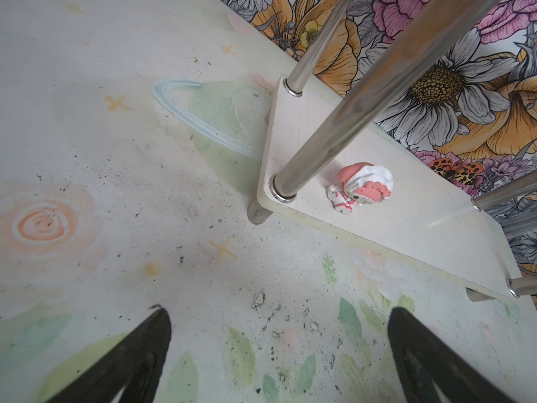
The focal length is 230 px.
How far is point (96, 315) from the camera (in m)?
0.165
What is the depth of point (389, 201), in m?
0.311
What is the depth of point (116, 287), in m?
0.177
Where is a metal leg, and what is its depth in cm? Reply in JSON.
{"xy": [445, 20], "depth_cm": 10.1}
